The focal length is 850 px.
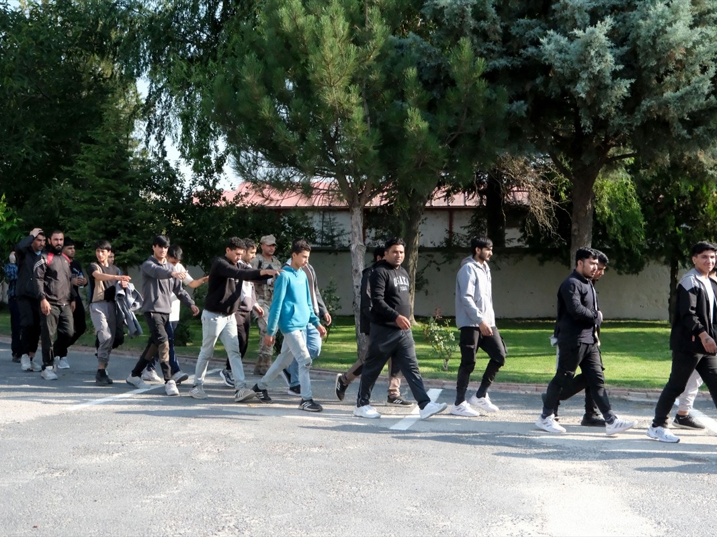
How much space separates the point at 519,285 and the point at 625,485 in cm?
1956

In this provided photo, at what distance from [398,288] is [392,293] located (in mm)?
83

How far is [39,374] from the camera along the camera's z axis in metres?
11.2

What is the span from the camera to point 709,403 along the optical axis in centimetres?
960

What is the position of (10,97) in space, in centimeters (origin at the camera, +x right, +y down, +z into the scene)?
(-749, -368, 1827)

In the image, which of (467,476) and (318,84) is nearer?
(467,476)

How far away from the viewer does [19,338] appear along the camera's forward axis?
40.3 feet

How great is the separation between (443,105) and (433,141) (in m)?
0.95

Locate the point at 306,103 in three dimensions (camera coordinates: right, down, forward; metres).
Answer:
(-0.75, -2.39, 12.33)

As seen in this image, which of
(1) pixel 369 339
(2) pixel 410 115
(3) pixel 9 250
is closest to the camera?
(1) pixel 369 339

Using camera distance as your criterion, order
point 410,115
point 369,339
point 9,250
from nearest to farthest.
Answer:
1. point 369,339
2. point 410,115
3. point 9,250

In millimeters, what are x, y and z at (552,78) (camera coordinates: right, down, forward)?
(2971, -2914, 12989)

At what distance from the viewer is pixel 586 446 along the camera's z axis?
7310 mm

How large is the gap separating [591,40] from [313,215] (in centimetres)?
1341

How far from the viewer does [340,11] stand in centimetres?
1203

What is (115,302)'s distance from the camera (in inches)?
420

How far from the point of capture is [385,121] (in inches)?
491

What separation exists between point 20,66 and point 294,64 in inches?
339

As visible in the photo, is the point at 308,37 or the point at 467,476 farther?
the point at 308,37

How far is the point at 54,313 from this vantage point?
36.0 ft

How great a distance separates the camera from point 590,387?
793cm

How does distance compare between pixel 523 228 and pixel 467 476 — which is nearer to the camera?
pixel 467 476

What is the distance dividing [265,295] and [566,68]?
5.59 m
